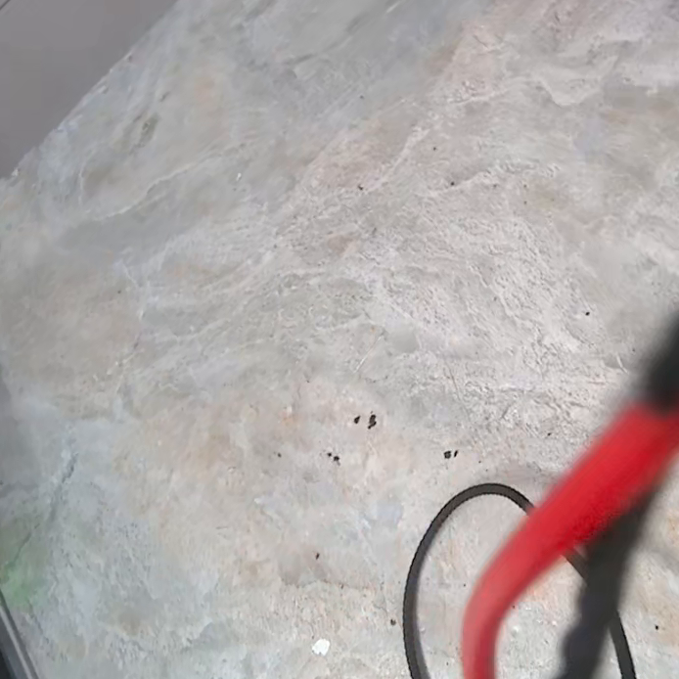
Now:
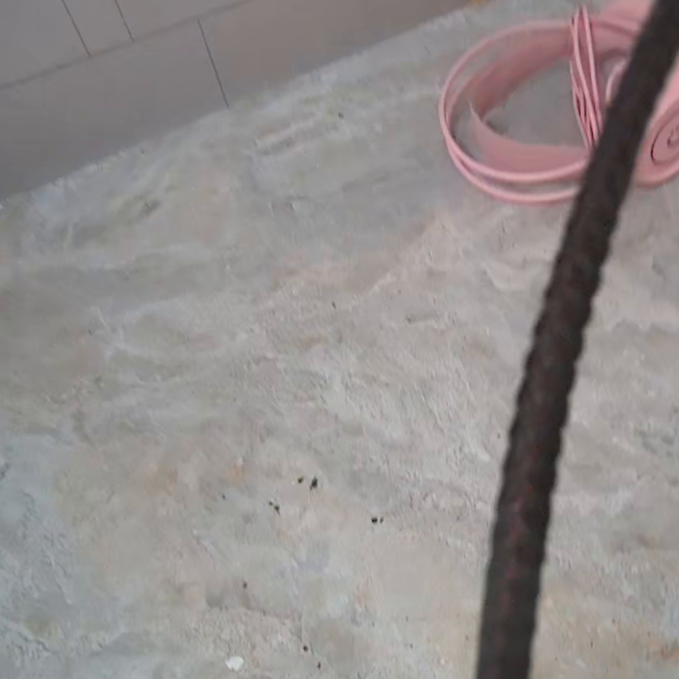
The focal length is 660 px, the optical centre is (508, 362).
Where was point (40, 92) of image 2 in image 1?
[12, 27]
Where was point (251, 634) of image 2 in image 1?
[333, 612]
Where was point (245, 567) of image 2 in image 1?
[314, 534]
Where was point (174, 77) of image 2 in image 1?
out of view
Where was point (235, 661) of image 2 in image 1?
[321, 645]
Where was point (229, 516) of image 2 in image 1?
[288, 476]
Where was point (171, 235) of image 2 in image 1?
[176, 153]
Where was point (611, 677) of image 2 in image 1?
out of view
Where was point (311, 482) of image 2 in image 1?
[369, 420]
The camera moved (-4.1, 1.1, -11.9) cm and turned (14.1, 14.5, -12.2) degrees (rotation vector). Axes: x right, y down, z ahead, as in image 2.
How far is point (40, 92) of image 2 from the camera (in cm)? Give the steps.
Match in image 1: (12, 27)
Lens distortion: small, but non-square pixels can throw off triangulation
Estimated depth ~ 55.7 cm
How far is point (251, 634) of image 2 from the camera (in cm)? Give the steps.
Match in image 1: (333, 612)
Lens distortion: small, but non-square pixels can throw off triangulation
Estimated depth ~ 36.6 cm
